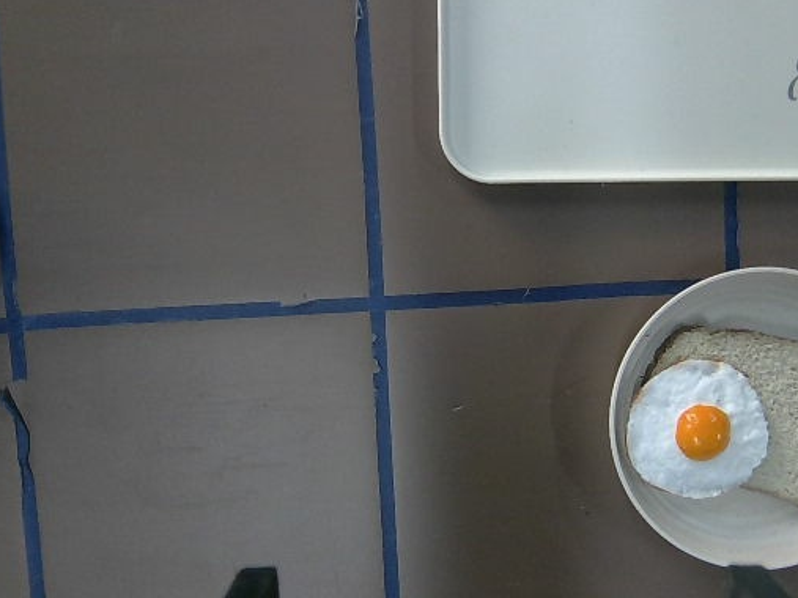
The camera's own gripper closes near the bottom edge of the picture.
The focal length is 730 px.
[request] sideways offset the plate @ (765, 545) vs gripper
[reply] 20.7 cm to the right
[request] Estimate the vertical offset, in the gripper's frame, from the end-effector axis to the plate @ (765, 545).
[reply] 12.6 cm down
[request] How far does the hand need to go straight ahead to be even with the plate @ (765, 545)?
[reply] 31.8 cm
